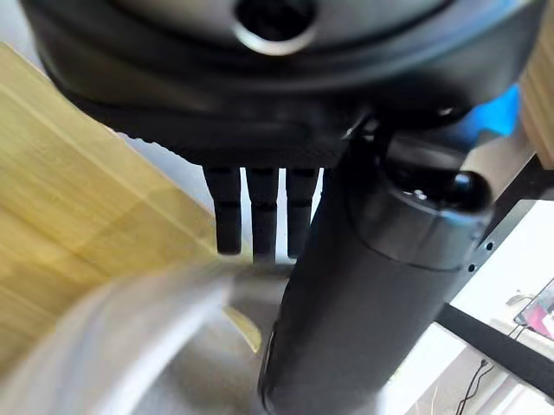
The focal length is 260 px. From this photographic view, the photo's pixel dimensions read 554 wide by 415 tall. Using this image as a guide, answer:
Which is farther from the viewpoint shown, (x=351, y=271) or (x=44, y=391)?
(x=44, y=391)

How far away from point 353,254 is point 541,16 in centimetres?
5.4

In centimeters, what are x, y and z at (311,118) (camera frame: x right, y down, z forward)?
(0.4, -2.0, 5.4)

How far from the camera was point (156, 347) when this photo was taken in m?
0.131

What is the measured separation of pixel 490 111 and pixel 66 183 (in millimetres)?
224

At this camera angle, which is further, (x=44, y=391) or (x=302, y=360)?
(x=44, y=391)

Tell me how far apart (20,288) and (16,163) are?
0.079 metres

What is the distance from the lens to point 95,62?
0.145 feet

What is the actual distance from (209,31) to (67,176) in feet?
0.628

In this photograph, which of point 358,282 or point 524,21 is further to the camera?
point 358,282

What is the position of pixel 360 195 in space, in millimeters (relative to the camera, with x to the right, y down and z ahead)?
(15, -5, 56)

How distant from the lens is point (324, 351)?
84 mm

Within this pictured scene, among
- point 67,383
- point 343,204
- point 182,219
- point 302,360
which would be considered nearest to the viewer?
point 343,204

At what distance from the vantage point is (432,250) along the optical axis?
56mm

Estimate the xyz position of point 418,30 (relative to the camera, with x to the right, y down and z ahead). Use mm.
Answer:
(19, -27, 38)

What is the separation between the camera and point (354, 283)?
0.213ft

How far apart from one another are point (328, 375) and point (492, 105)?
0.088 meters

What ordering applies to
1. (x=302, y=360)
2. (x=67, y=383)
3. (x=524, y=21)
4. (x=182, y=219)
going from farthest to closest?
(x=182, y=219), (x=67, y=383), (x=302, y=360), (x=524, y=21)

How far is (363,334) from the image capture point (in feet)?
0.247

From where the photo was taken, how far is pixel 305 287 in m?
0.078

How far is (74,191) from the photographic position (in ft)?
0.578

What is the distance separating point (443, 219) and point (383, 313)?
0.031 meters

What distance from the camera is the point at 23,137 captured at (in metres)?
0.163
